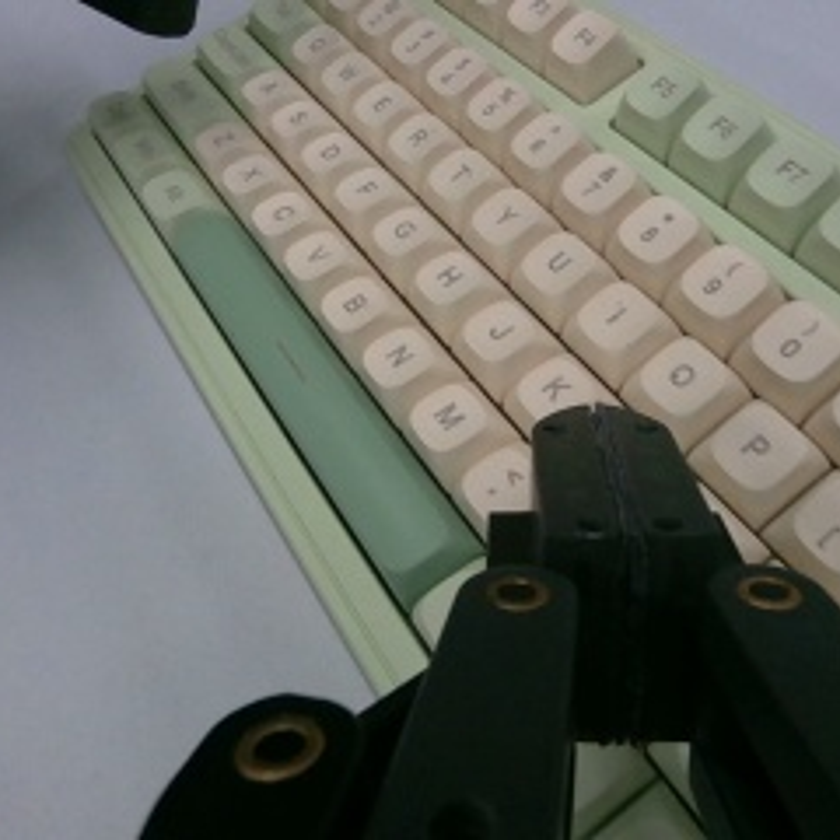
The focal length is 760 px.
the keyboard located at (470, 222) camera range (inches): 6.7
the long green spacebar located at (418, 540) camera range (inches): 5.4
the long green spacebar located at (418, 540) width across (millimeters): 17
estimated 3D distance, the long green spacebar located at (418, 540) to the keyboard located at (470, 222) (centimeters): 7.5
